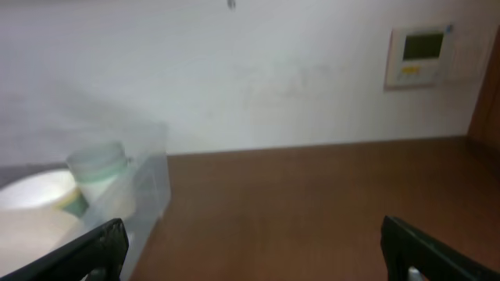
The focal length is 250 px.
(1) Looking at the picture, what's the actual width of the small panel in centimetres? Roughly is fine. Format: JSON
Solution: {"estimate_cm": 14}
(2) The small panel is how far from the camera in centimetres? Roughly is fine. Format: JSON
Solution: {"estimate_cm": 56}
